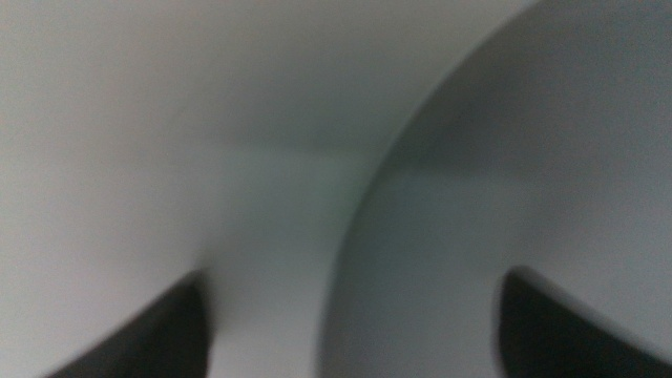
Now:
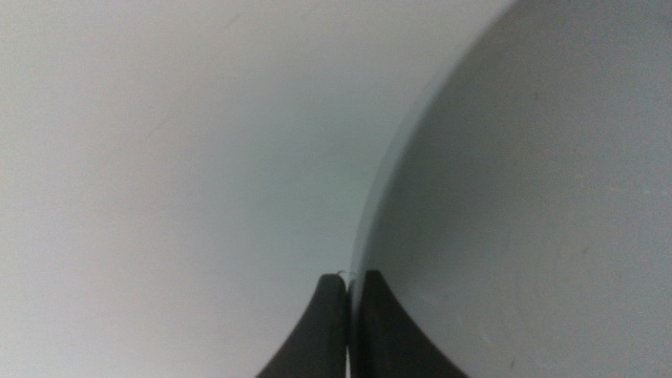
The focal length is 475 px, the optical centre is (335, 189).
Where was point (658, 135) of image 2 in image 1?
out of view
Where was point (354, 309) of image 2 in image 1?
on the gripper
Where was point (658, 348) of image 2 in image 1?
out of view
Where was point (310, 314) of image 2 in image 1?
on the gripper
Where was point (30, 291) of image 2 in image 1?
out of view
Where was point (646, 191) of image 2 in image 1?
out of view
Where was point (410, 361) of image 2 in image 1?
on the gripper
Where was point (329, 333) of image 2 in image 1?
on the gripper
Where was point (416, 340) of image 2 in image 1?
on the gripper
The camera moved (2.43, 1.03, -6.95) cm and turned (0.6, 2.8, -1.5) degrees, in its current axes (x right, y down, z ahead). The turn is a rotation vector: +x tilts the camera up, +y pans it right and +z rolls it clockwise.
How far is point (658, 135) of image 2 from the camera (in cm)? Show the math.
In image 1: out of view, so can't triangulate
Estimated depth ~ 15.4 cm
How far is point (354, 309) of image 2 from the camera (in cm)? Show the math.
In image 1: it moves with the camera, so can't triangulate
Estimated depth ~ 11.7 cm
